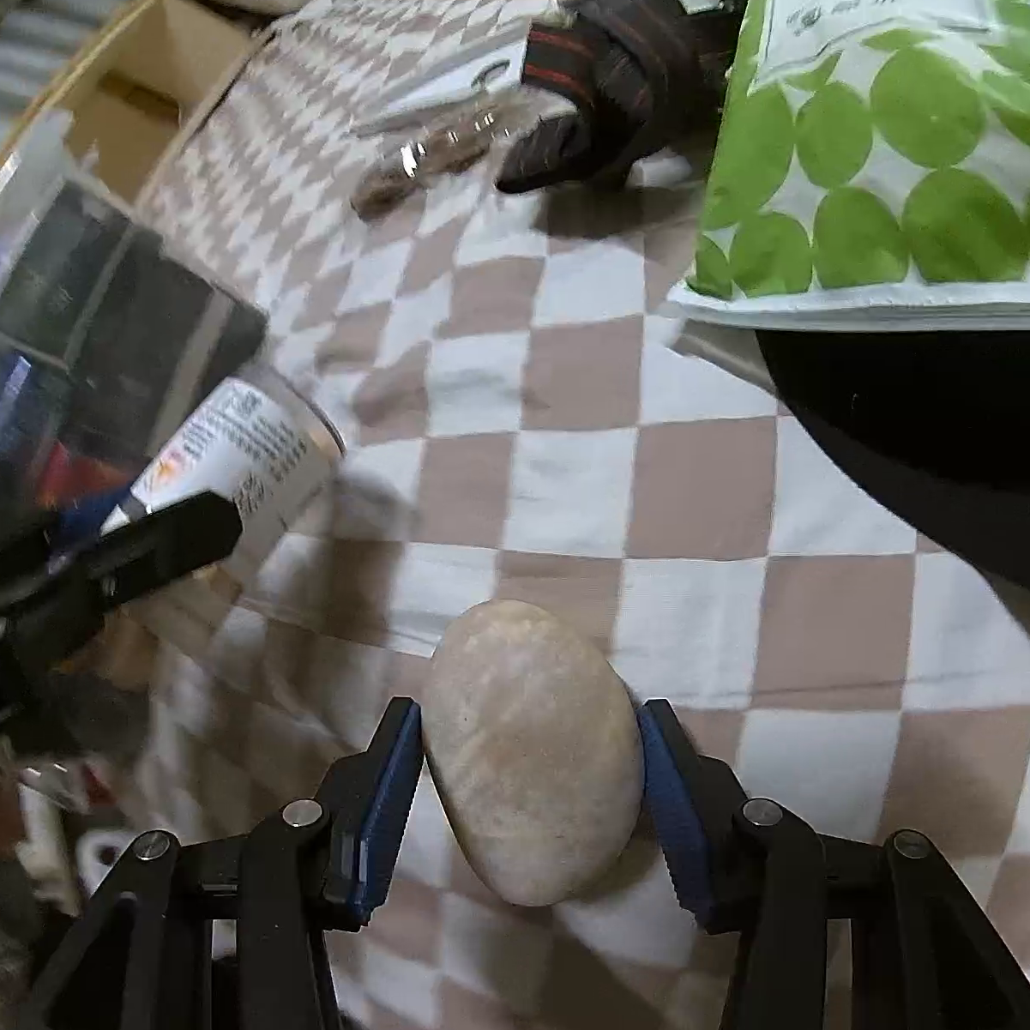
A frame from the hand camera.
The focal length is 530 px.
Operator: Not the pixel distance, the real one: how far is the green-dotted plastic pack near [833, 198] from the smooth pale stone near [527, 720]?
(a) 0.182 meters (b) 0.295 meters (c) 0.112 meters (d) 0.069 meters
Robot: (c)
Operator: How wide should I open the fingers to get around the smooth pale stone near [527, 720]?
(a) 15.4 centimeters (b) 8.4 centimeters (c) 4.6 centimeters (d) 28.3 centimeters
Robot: (c)
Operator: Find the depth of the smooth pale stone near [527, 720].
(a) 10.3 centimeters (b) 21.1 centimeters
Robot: (a)
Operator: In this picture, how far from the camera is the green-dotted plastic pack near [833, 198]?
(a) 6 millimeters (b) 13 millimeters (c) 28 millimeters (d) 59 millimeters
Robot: (d)
